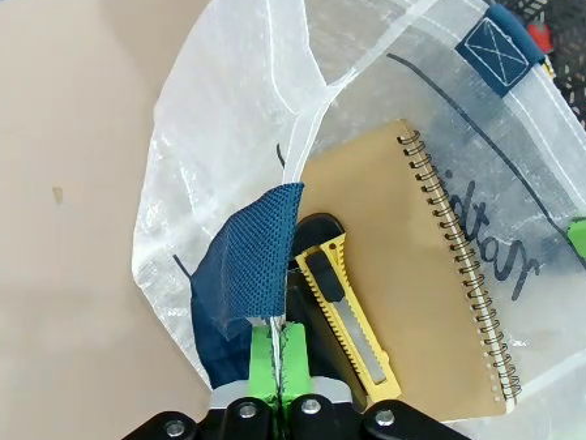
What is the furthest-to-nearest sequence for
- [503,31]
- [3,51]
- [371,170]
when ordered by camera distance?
[3,51], [371,170], [503,31]

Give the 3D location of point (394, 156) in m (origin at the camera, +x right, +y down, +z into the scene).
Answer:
(0.045, -0.029, 0.205)

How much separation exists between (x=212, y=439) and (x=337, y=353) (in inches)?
5.57

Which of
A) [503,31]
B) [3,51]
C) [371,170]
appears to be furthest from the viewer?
[3,51]

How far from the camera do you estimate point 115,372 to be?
0.313 m

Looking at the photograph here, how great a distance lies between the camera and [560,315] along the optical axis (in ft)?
0.650

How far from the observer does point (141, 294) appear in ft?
1.084

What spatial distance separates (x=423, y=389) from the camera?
0.237 metres

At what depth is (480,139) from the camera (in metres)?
0.189

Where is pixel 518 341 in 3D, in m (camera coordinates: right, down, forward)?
(0.114, 0.061, 0.215)

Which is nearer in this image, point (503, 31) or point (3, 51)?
point (503, 31)

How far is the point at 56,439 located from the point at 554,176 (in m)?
0.350

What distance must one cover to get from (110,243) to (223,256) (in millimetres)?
216

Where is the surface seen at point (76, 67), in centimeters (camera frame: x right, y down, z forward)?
(-17.7, -12.6, 34.6)

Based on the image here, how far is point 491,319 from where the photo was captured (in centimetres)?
21.3

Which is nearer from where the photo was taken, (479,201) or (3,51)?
(479,201)

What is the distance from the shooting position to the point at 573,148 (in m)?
0.160

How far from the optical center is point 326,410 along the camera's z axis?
10.6cm

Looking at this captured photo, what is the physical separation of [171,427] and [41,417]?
0.860 feet

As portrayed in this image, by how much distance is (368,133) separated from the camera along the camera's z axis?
20.6 cm

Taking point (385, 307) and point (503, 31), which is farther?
point (385, 307)

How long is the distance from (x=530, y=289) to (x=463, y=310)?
3.4cm

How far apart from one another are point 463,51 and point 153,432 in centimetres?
17.2
